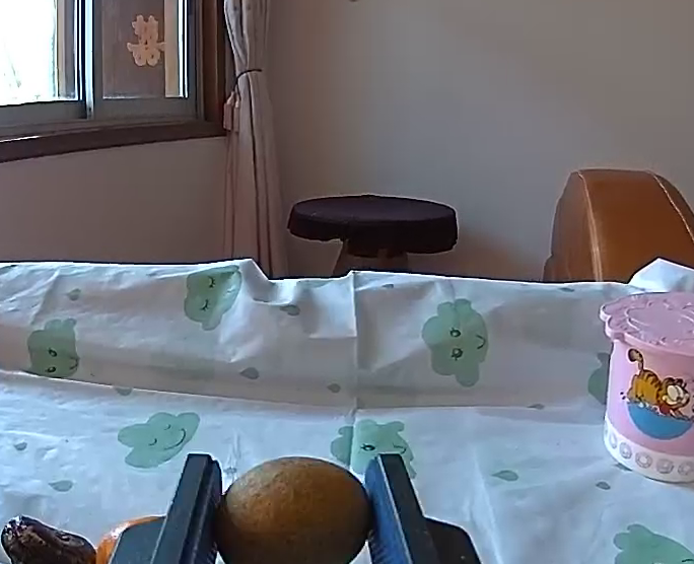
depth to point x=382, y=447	0.3 metres
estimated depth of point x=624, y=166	2.2 metres
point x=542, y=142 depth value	2.3 metres
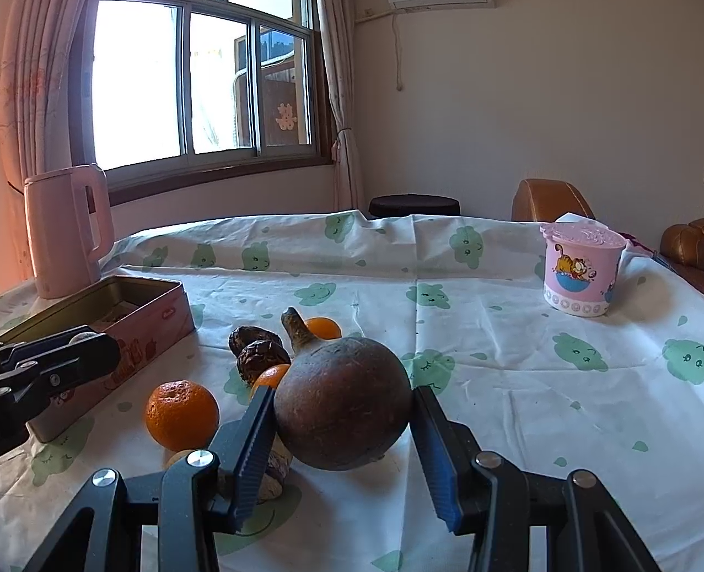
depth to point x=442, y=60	2.0 metres
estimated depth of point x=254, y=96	1.7 metres
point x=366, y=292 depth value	0.4 metres
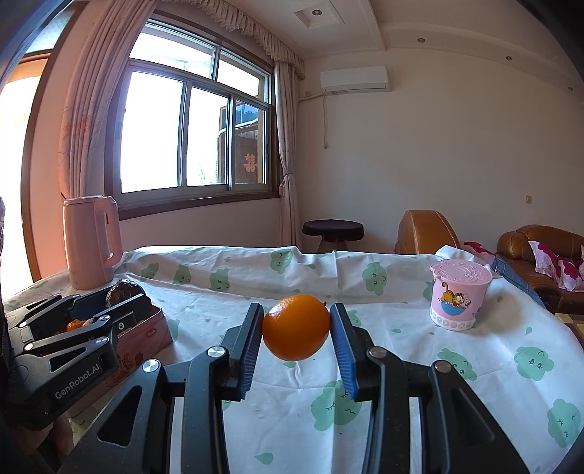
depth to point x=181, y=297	0.4 metres
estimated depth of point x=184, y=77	1.2 metres
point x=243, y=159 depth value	2.0 metres
